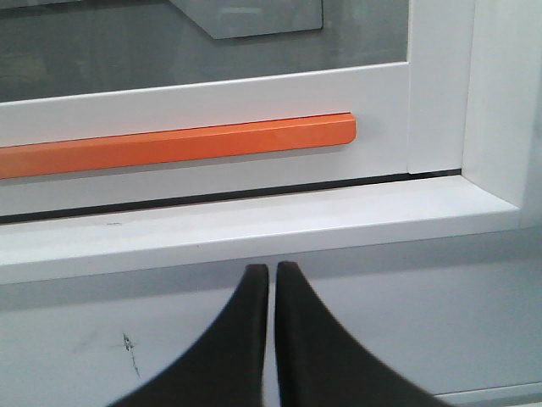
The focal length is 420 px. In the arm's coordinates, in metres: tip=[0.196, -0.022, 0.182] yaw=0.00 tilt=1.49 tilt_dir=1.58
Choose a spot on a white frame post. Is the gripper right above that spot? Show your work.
White frame post: at (500, 94)
Spot straight below the gripper: (271, 296)
Offset right in the picture ~ 0.190 m
Offset up in the picture ~ 0.251 m
Picture right, in the arm's axes = (cos(yaw), sin(yaw)) = (cos(0.00), sin(0.00)) = (1.000, 0.000)
Picture up, in the arm's axes = (-sin(yaw), cos(yaw)) = (0.000, 1.000)
Move = offset right * picture right + offset up * picture up = 0.190 * (1.000, 0.000) + 0.251 * (0.000, 1.000) = (0.190, 0.251) m
Target = tip + move = (0.196, -0.022) + (0.190, 0.251) = (0.386, 0.229) m
Length of the move = sqrt(0.190**2 + 0.251**2) = 0.315 m
Lined up (within 0.02 m)? 0.315 >= 0.02, so no
